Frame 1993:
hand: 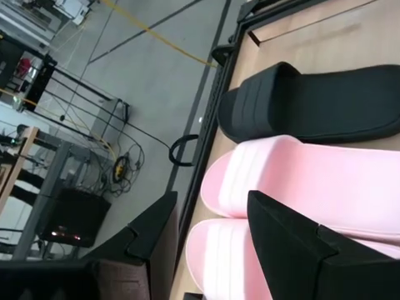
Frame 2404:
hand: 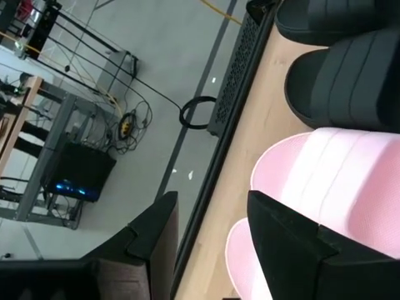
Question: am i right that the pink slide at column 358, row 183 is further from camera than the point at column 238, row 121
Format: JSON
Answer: {"answer": false}

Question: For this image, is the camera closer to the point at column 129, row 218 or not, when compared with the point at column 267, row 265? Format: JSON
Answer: {"answer": false}

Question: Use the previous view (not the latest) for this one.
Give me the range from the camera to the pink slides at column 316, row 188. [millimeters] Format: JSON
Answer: {"answer_mm": 269}

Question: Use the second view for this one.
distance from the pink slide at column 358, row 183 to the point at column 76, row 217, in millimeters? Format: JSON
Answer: {"answer_mm": 2860}

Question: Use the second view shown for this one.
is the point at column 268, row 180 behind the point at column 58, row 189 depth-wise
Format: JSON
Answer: {"answer": false}

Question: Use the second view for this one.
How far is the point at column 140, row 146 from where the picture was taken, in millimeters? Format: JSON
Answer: {"answer_mm": 2338}

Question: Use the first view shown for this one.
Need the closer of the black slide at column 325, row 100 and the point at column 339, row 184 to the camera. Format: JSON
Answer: {"answer": "point at column 339, row 184"}

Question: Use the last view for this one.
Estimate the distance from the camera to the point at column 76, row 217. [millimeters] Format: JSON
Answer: {"answer_mm": 2638}

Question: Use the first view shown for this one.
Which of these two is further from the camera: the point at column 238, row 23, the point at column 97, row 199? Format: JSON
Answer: {"answer": "point at column 97, row 199"}

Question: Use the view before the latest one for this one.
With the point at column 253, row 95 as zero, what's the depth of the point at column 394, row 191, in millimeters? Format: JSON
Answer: {"answer_mm": -116}

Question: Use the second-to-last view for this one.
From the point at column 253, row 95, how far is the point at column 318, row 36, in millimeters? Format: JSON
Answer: {"answer_mm": 148}

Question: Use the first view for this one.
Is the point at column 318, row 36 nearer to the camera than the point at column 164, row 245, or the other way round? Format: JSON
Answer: {"answer": "point at column 164, row 245"}

